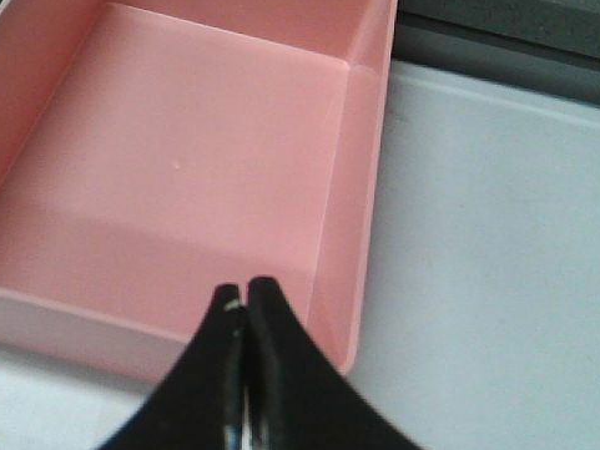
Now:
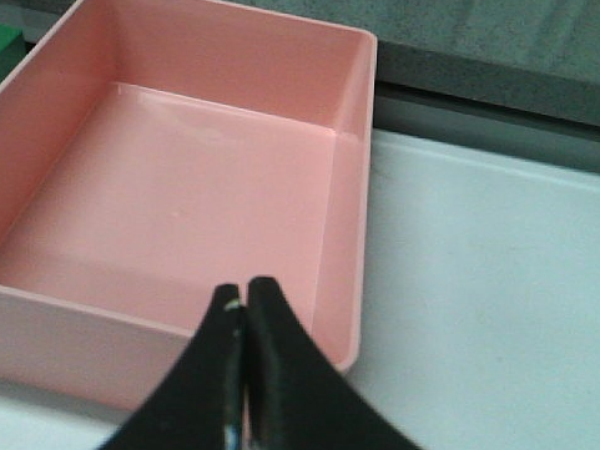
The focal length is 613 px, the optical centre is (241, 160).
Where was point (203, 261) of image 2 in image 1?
[204, 216]
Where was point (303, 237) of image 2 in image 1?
[309, 189]
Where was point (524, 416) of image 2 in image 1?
[521, 383]
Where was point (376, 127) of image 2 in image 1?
[393, 60]
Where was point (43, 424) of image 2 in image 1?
[43, 391]
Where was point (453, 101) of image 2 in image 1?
[480, 33]
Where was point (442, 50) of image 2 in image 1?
out of view
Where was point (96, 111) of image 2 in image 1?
[91, 39]
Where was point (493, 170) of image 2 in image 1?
[515, 108]
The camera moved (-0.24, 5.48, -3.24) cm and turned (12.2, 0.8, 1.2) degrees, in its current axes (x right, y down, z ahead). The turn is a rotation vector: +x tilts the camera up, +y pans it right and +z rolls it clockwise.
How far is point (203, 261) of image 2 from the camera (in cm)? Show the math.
Same point in image 1: (204, 216)
Lens distortion: small
Without the rotation = (204, 216) rotated by (-12.2, -0.8, -1.2) degrees = (196, 353)
Disparity in y = 353 - 261 = 92 px
Pixels from centre = 353 - 160 = 193 px
Depth = (focal length * move down - pixels from centre * move ahead) / disparity = (613 * 5.48 - 193 * (-3.24)) / 92 = (3359.24 - (-625.32)) / 92 = 3984.56 / 92 = 43.3 cm
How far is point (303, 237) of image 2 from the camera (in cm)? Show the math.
Same point in image 1: (309, 189)
Lens distortion: small
Without the rotation = (309, 189) rotated by (-12.2, -0.8, -1.2) degrees = (304, 322)
Disparity in y = 322 - 237 = 85 px
Pixels from centre = 322 - 160 = 162 px
Depth = (focal length * move down - pixels from centre * move ahead) / disparity = (613 * 5.48 - 162 * (-3.24)) / 85 = (3359.24 - (-524.88)) / 85 = 3884.12 / 85 = 45.7 cm
